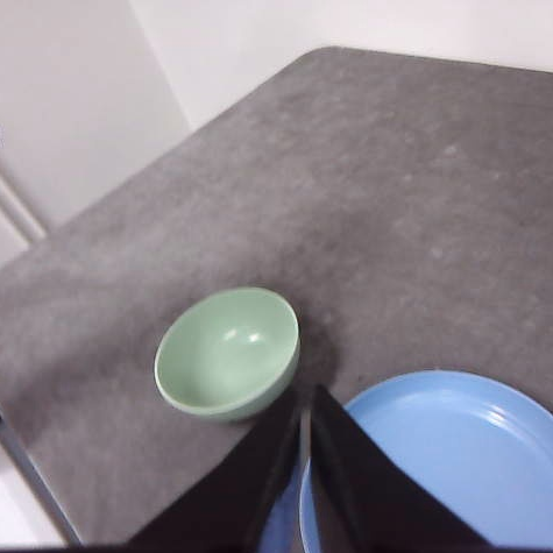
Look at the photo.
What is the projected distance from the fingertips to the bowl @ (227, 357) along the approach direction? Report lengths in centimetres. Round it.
approximately 36 centimetres
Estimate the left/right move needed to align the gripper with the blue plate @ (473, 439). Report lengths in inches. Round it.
right: 5 inches
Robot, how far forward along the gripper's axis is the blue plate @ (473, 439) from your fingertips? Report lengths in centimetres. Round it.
approximately 23 centimetres
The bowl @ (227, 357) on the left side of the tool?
yep
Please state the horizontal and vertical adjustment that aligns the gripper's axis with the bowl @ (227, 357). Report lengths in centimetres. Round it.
left: 8 centimetres, down: 19 centimetres
